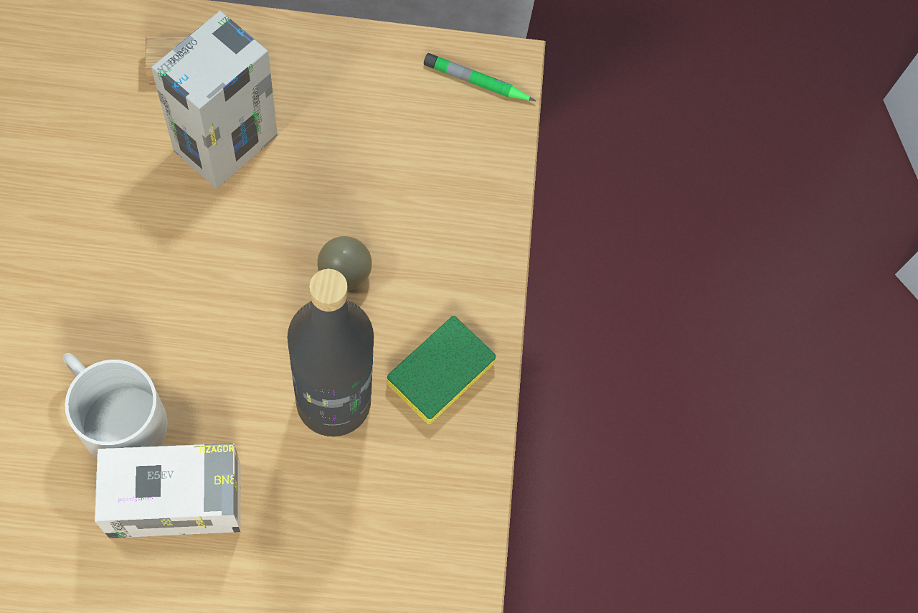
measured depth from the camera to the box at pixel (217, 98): 1.23 meters
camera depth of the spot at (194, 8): 1.45 meters
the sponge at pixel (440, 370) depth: 1.28 meters
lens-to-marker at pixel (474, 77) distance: 1.43 meters
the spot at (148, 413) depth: 1.26 meters
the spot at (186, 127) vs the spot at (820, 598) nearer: The spot at (186, 127)
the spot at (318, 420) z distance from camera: 1.23 meters
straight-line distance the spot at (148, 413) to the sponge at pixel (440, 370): 0.29 meters
